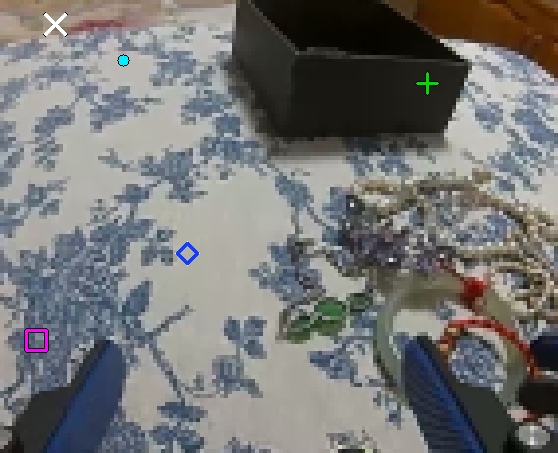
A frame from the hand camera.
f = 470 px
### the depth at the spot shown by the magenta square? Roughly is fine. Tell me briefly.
Depth: 16 centimeters.

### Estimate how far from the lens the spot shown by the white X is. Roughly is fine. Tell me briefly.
106 centimeters, roughly.

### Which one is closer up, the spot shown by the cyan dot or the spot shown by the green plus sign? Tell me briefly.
It's the spot shown by the green plus sign.

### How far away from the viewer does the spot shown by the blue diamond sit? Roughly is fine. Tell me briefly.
Its depth is about 20 centimeters.

